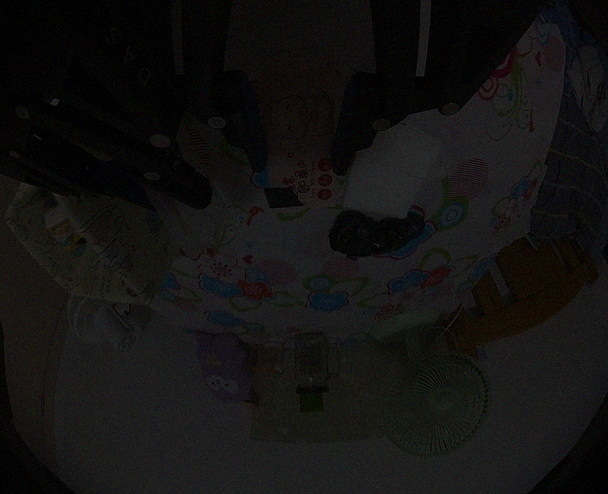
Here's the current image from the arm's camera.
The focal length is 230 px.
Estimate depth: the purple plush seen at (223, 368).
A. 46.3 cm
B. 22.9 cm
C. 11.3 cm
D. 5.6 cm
A
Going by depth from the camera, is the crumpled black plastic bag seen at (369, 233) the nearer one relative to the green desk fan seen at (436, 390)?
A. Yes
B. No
A
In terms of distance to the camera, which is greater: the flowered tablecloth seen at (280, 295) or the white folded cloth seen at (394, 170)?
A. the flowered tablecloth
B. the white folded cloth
A
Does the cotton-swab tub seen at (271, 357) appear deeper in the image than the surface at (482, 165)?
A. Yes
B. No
A
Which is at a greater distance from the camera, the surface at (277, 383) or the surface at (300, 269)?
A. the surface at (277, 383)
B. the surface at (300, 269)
A
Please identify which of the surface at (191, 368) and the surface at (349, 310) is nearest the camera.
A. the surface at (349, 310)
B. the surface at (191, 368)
A
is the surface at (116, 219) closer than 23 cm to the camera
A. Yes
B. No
A
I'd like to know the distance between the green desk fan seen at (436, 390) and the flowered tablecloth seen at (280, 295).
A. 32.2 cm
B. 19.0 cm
A
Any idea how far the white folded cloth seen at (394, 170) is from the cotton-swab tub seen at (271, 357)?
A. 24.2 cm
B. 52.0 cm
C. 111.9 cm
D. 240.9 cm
B
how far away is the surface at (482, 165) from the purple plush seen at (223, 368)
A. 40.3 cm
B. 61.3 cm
B
